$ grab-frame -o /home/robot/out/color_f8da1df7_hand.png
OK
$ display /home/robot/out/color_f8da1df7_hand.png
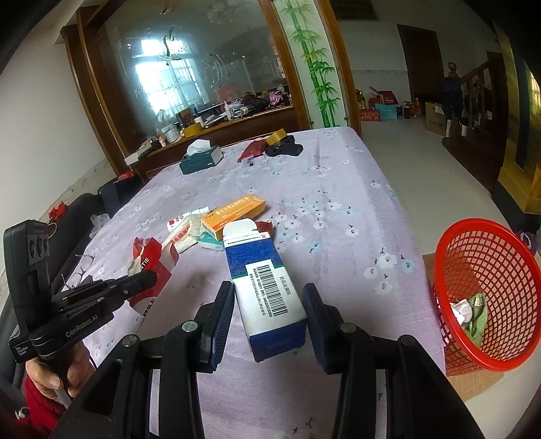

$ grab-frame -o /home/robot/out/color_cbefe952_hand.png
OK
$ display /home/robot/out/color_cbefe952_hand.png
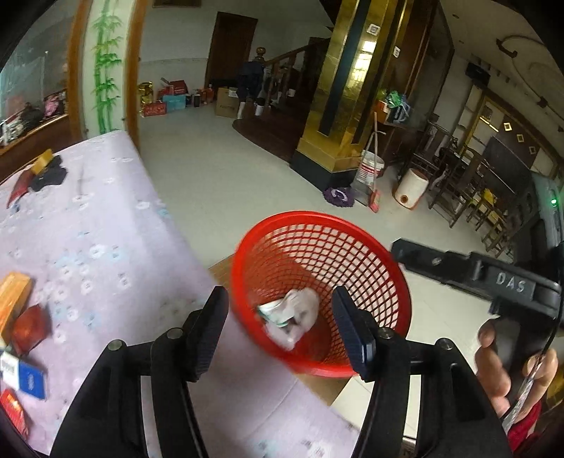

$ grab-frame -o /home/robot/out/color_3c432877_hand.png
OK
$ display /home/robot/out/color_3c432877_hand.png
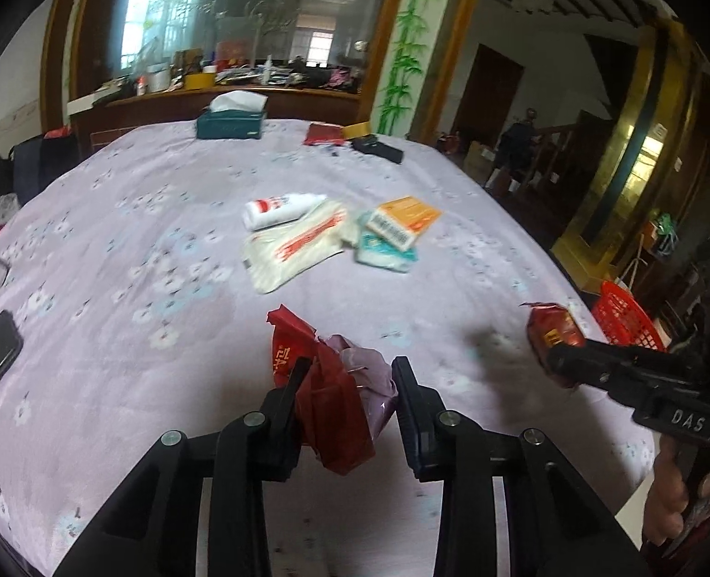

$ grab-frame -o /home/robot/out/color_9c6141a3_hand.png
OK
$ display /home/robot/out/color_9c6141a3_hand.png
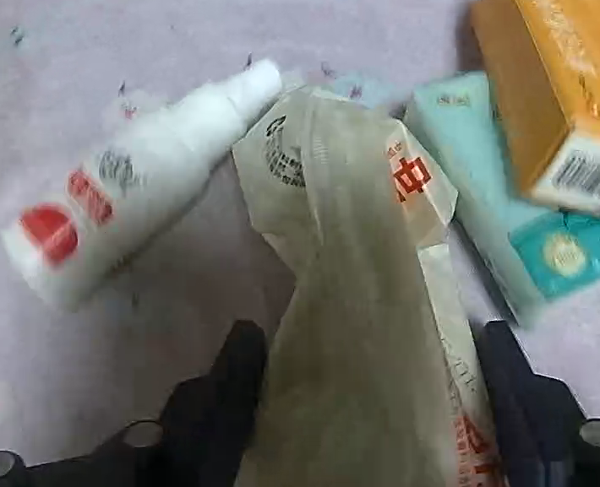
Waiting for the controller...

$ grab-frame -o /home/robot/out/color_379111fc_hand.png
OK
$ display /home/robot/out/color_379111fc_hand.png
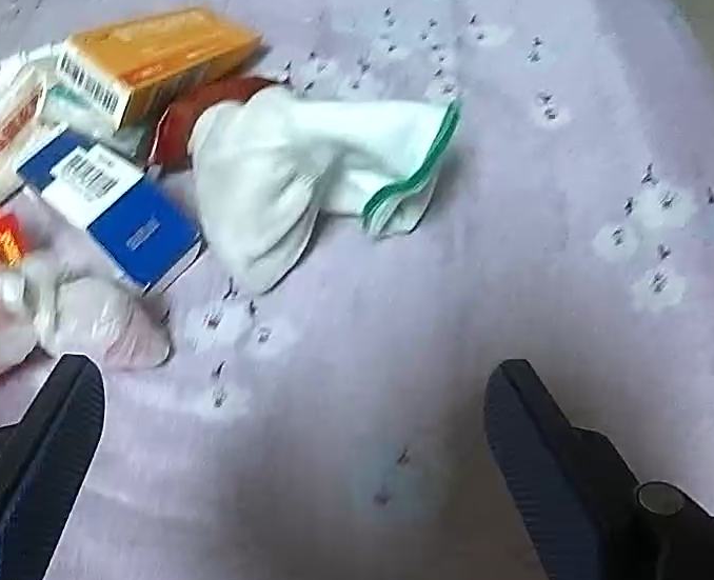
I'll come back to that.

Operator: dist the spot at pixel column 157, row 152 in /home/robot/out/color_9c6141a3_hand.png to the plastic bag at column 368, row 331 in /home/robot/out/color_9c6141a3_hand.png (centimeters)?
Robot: Roughly 7.6 centimetres.
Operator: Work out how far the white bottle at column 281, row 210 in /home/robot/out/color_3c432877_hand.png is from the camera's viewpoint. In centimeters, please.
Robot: Roughly 27.1 centimetres.
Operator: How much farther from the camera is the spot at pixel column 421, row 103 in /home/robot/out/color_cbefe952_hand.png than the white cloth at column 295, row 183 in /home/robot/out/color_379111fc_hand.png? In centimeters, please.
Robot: 253.7 centimetres.
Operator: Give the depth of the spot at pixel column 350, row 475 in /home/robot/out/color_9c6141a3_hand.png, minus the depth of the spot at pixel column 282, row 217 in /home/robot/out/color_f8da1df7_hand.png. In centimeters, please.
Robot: -26.0 centimetres.
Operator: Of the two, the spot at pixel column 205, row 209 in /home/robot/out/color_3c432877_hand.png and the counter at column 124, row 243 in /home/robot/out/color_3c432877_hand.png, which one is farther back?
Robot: The spot at pixel column 205, row 209 in /home/robot/out/color_3c432877_hand.png.
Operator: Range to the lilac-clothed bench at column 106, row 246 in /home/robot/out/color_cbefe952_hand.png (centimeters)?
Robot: Roughly 21.0 centimetres.
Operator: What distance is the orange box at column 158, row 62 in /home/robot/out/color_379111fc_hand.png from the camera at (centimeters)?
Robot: Roughly 26.9 centimetres.
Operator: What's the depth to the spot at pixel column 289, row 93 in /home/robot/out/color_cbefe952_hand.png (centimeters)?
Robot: Roughly 261.9 centimetres.
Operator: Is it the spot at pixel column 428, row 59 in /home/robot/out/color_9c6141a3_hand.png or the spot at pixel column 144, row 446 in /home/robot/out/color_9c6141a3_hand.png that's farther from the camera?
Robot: The spot at pixel column 428, row 59 in /home/robot/out/color_9c6141a3_hand.png.
